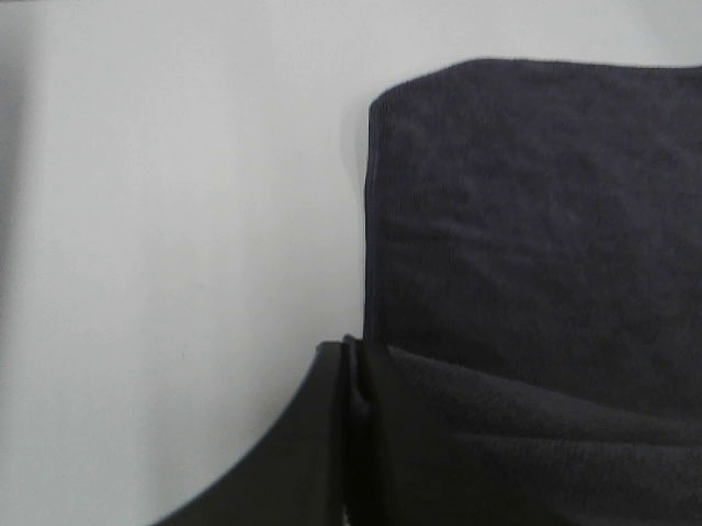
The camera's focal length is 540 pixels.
Prompt: In this image, which is closer: the spot at (132, 511) or the spot at (123, 186)?
Response: spot at (132, 511)

Prompt: I need to know if the spot at (173, 139) is closer than 660 mm to the camera. (yes/no)
Response: Yes.

Prompt: quick check: the spot at (516, 414) or the spot at (692, 279) closer to cam?
Response: spot at (516, 414)

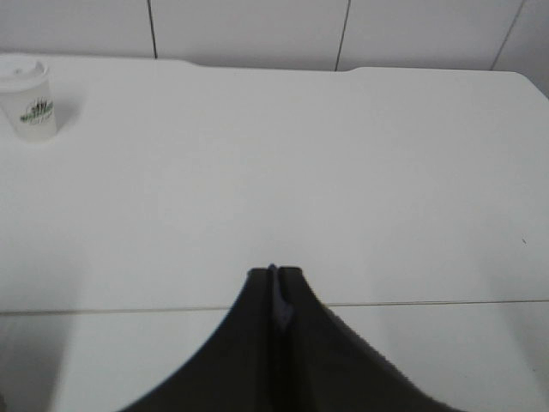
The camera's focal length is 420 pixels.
Prompt: In this image, which is closer: the spot at (25, 310) or the spot at (204, 225)?
Response: spot at (25, 310)

Prompt: I need to know if the spot at (219, 345) is closer than 60 mm to the camera. (yes/no)
Response: No.

Prompt: quick check: the spot at (401, 215) or the spot at (246, 52) closer to cam?
Response: spot at (401, 215)

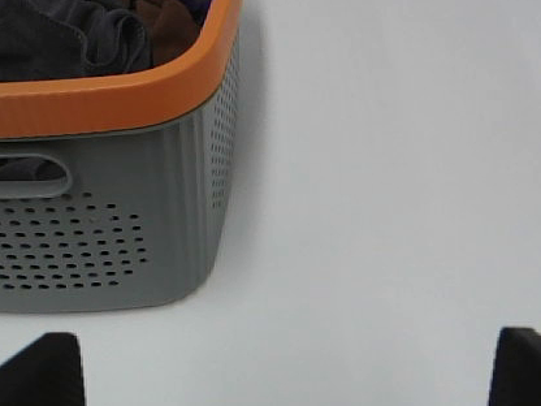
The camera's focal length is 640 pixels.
Prompt: In this image, which is closer: the spot at (278, 329) or the spot at (327, 27)?
Response: spot at (278, 329)

Prompt: I need to know if the spot at (437, 324) is closer than 200 mm to the camera. (yes/no)
Response: No.

Prompt: quick check: the spot at (355, 99) or the spot at (194, 354) closer to cam?
Response: spot at (194, 354)

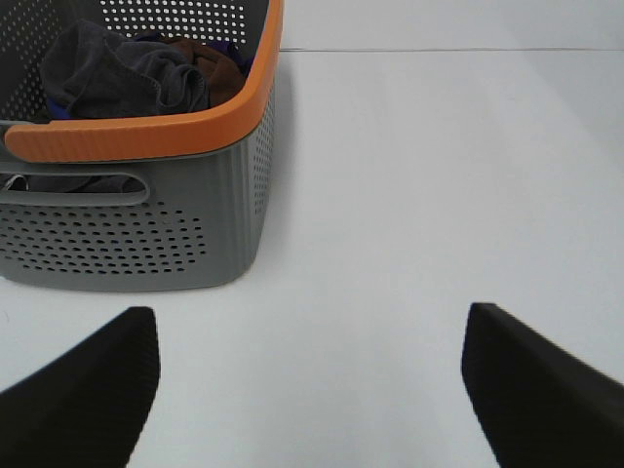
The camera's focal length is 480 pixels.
Prompt: In this image, which is closer: the spot at (187, 287) or the spot at (505, 331)?
Response: spot at (505, 331)

Prompt: I need to know if the spot at (583, 292) is closer than 1000 mm to the camera. (yes/no)
Response: Yes.

Prompt: quick check: the spot at (445, 58) or the spot at (180, 120) closer to cam?
Response: spot at (180, 120)

